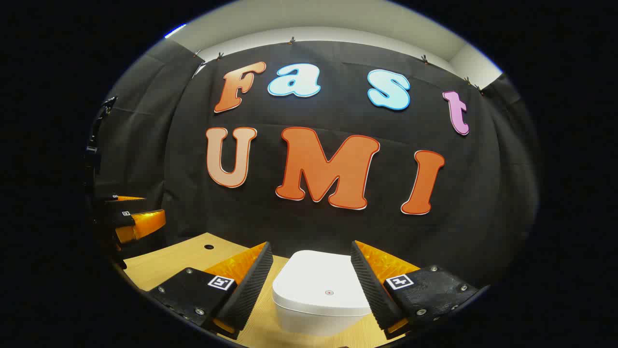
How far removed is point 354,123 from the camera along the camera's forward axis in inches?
19.42

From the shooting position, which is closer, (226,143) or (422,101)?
(422,101)

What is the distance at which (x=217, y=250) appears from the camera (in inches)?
23.73

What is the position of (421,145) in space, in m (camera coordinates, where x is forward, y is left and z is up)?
(0.460, -0.420, 0.142)

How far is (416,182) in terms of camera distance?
1.611ft

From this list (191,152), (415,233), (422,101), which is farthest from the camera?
(191,152)

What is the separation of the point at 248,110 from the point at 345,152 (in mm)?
438

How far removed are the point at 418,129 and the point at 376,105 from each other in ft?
0.644

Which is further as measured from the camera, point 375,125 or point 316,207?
point 316,207

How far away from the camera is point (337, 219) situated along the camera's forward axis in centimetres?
57.3

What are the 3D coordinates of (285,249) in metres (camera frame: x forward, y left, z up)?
(0.653, 0.118, -0.382)

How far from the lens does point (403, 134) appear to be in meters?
0.468

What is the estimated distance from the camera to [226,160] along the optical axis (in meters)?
0.607

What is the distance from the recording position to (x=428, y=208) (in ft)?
1.638

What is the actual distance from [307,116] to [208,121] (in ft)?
1.666

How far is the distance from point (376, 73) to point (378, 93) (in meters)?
0.121

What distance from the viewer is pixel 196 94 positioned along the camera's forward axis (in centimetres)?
51.4

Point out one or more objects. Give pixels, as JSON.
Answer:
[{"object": "white desktop bin", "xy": [321, 297]}]
